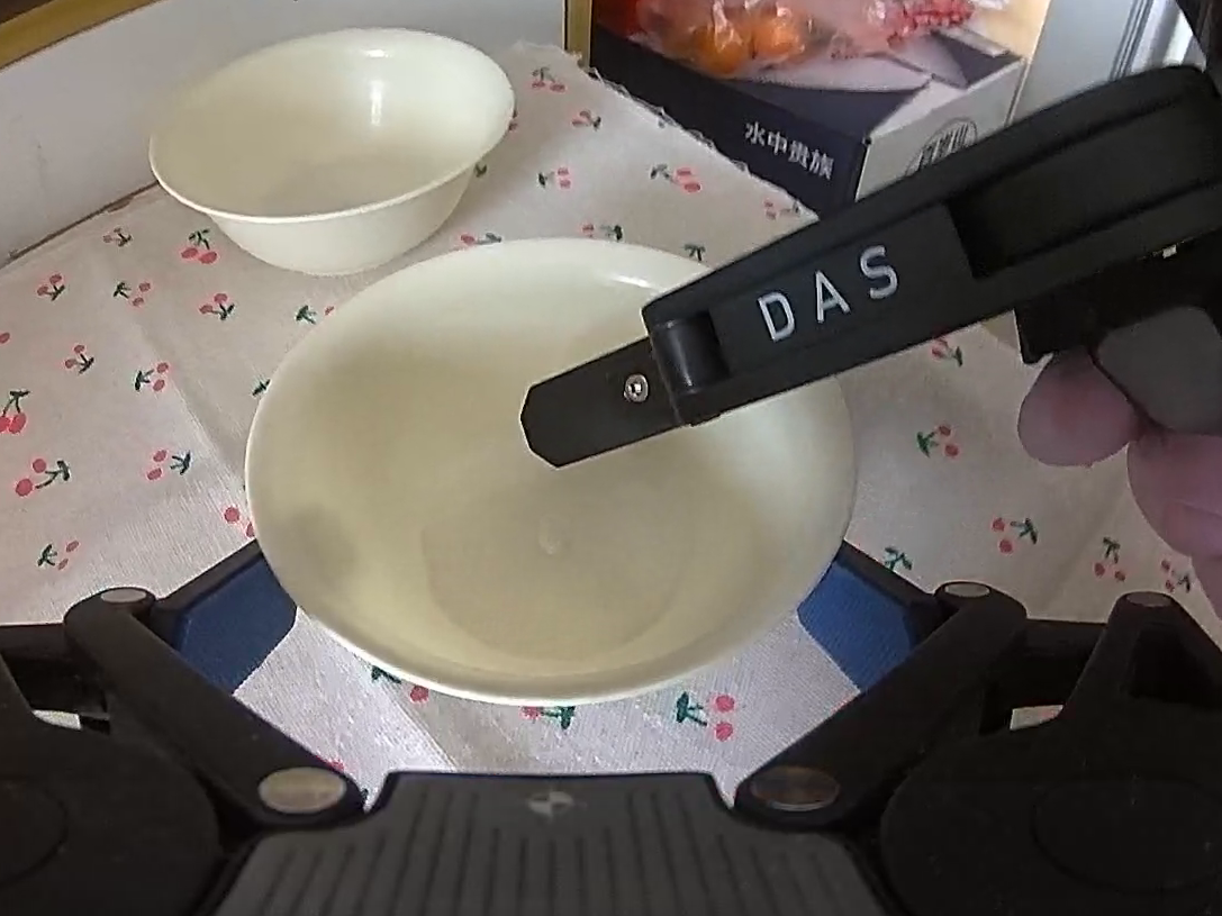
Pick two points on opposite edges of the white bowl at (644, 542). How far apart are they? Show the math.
Physical span ≈ 10.7 cm
Edge pixels: (246, 473), (853, 473)
Span in pixels = 853 - 246 = 607 px
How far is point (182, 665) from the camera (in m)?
0.077
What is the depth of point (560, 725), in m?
0.161
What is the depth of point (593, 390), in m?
0.150
